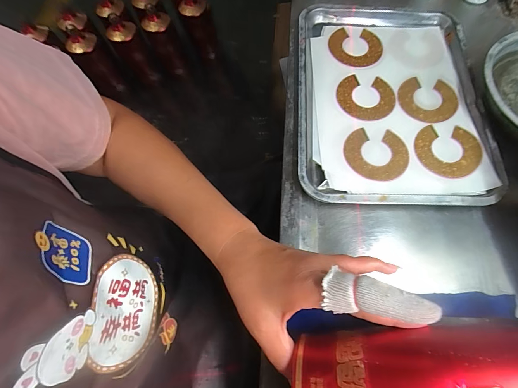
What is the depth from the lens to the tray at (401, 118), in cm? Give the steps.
Edges: (297, 166), (504, 166)
True span parallel to the image plane ≈ 28.9 cm
Span in the image = 504 - 297 = 207 px
Focal length ≈ 280 px
Depth = focal length · true span / span in the image = 280 · 28.9 / 207 = 39.1 cm
